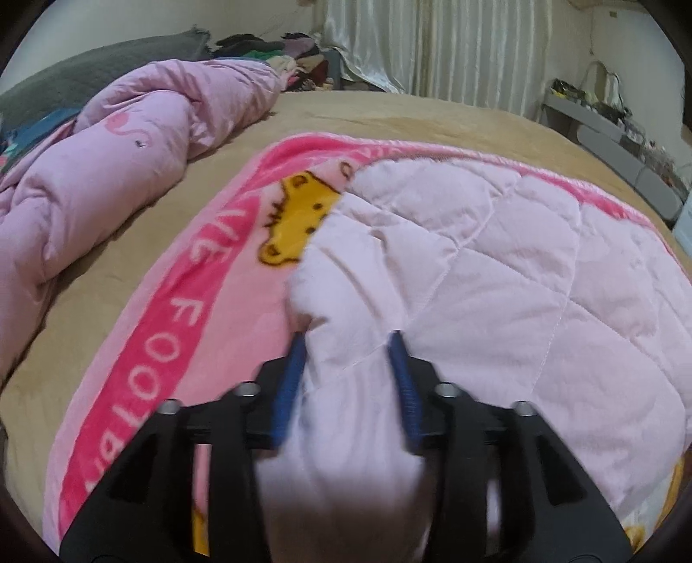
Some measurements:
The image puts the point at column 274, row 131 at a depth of 65 centimetres.
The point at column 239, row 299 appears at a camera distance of 24 centimetres.
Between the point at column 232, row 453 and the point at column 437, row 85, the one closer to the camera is the point at column 232, row 453.
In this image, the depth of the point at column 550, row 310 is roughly 10 centimetres.
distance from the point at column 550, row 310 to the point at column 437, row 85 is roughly 251 centimetres
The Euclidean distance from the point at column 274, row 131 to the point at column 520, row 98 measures 249 centimetres.
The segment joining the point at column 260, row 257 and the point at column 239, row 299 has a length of 6 centimetres.
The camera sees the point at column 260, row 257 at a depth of 27 centimetres.
